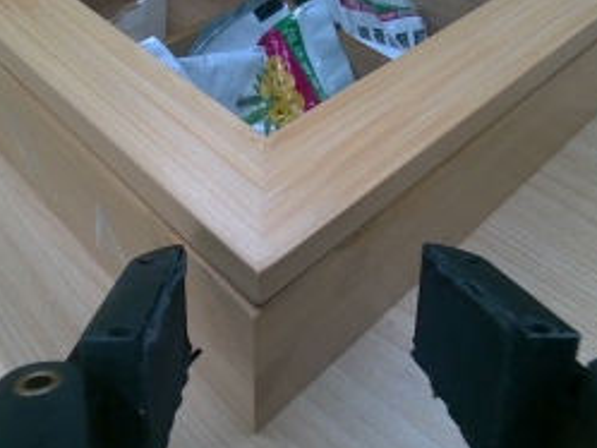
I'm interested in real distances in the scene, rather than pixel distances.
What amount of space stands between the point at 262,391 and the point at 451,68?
9.3 cm

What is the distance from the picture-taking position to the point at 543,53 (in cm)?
13.6

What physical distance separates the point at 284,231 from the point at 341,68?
0.262 ft

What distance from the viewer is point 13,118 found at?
163 millimetres

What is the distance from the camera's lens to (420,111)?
0.12 m

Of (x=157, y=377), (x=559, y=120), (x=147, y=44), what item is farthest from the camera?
(x=559, y=120)

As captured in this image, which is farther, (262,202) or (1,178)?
(1,178)

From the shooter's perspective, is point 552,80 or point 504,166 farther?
point 504,166

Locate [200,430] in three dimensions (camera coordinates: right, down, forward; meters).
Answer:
(-0.030, 0.063, 0.154)

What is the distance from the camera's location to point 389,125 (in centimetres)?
11.5

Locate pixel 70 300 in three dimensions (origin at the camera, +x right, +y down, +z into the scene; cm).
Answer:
(-8.1, 2.7, 17.8)

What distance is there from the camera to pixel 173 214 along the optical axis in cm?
10.2

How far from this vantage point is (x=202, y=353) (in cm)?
14.7

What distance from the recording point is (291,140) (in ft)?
0.36

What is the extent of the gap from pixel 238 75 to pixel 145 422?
4.24 inches

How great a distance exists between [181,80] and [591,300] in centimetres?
16.4

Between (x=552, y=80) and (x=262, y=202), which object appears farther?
(x=552, y=80)

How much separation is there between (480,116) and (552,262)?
0.10 meters

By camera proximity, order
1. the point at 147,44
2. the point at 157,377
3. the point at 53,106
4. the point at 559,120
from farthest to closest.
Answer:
1. the point at 559,120
2. the point at 147,44
3. the point at 53,106
4. the point at 157,377

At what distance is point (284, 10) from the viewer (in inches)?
6.21

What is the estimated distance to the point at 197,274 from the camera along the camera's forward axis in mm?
96

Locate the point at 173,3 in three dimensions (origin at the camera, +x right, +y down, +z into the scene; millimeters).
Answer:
(-49, -85, 202)
